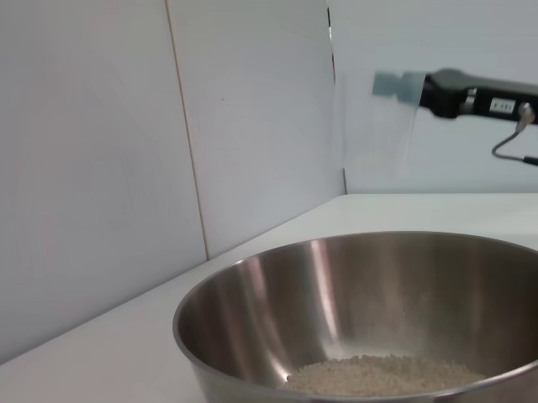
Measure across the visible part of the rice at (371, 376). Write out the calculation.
Physical span ≈ 12.9 cm
Opposite edges: (288, 376), (483, 376)
Apparent span = 483 - 288 = 195 px
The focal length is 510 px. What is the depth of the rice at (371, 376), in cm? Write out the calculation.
Depth = focal length · physical span / apparent span = 510 · 12.9 / 195 = 33.7 cm
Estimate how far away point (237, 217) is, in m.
0.733
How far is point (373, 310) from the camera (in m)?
0.383
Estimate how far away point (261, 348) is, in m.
0.363
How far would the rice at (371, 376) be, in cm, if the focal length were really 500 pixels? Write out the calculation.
Depth = focal length · physical span / apparent span = 500 · 12.9 / 195 = 33.1 cm
